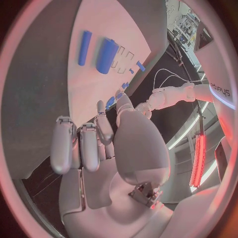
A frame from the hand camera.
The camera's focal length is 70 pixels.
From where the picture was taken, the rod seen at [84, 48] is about 8 cm away.
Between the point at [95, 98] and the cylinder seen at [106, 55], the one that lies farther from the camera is the point at [95, 98].
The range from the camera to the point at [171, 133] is 90 cm.
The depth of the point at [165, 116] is 87 cm.
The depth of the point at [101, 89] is 24 cm.
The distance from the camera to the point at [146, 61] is 35 cm.
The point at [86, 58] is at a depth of 11 cm.
